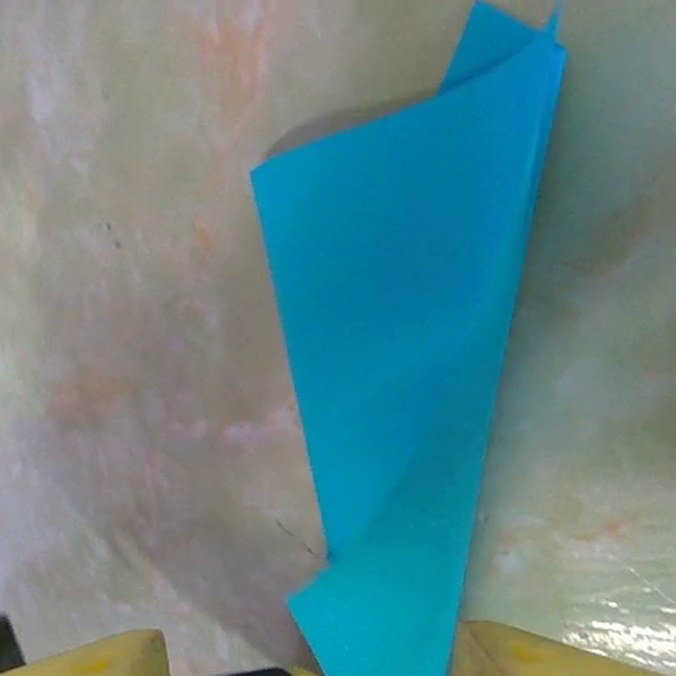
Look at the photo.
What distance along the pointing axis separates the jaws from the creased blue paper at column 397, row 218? It's 68 millimeters.
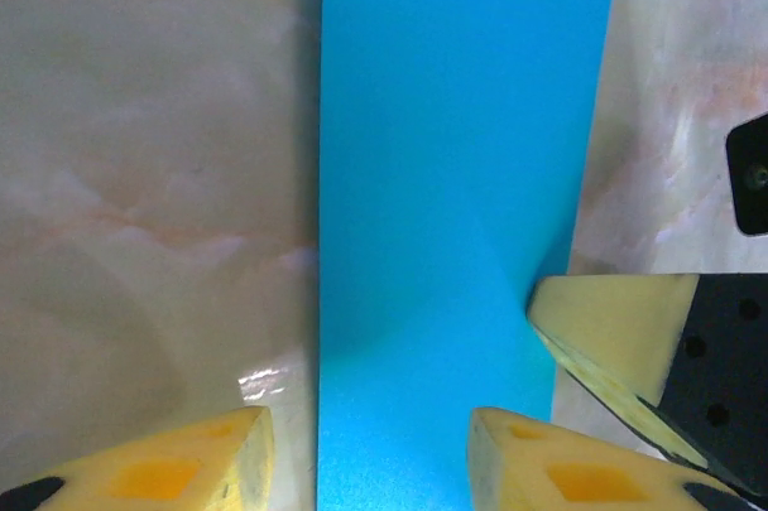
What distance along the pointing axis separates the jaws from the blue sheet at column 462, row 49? It's 52 millimeters.
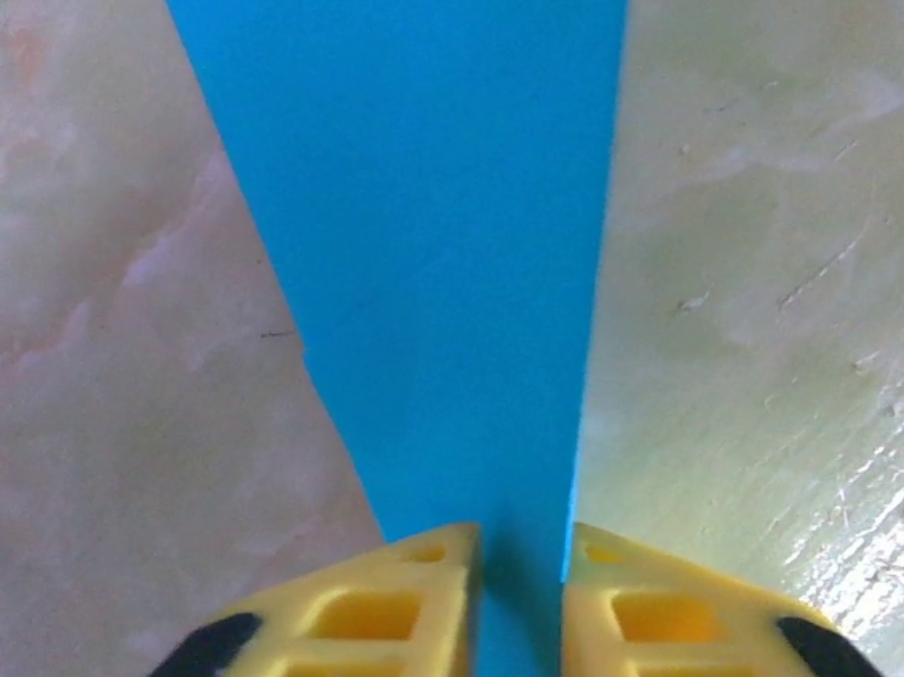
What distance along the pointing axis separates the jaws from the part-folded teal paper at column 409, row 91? It's 51 millimeters.
